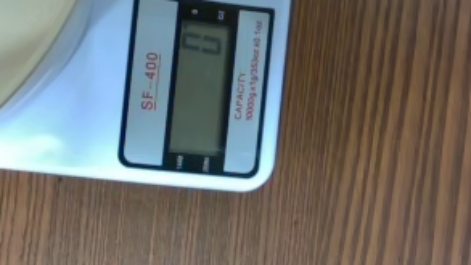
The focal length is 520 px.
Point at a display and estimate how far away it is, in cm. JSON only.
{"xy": [198, 106], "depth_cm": 20.4}
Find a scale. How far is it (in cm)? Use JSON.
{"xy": [155, 110], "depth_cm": 20.2}
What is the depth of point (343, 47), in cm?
22.3
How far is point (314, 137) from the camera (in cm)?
22.4
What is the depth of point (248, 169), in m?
0.207
